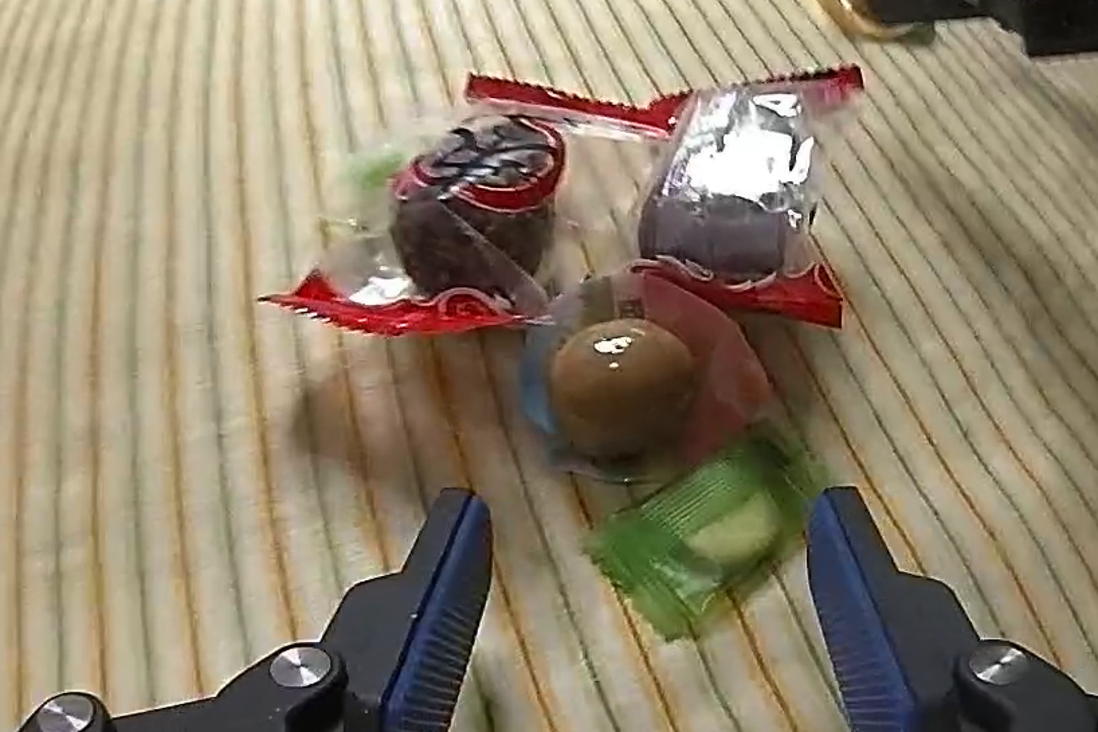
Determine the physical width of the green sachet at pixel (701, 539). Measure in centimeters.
2.6 cm
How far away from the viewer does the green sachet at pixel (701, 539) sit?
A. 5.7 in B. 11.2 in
A
